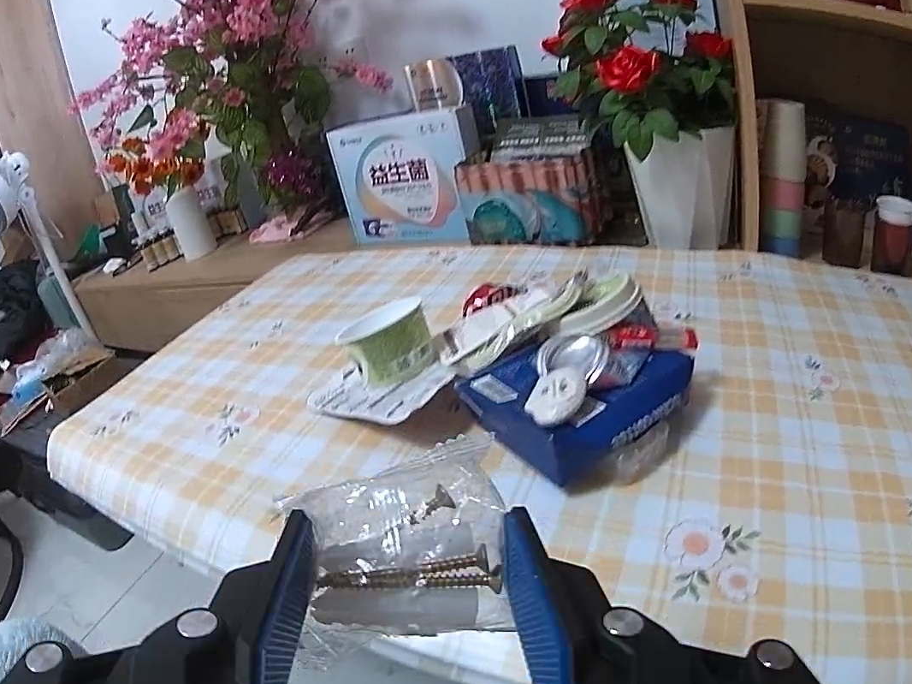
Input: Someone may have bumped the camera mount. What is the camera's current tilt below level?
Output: 29°
